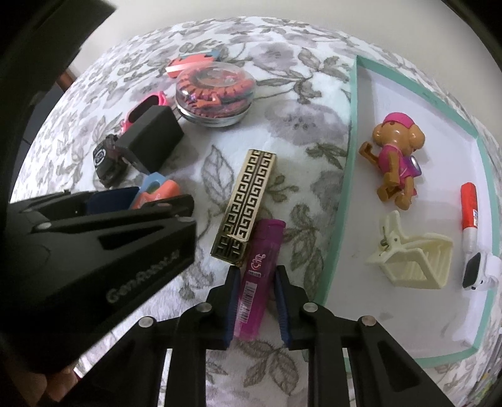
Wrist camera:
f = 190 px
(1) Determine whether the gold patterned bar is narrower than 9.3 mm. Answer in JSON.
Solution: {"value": false}
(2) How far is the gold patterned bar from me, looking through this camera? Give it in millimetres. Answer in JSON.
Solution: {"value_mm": 120}
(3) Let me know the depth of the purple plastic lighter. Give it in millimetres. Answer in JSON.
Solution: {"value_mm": 121}
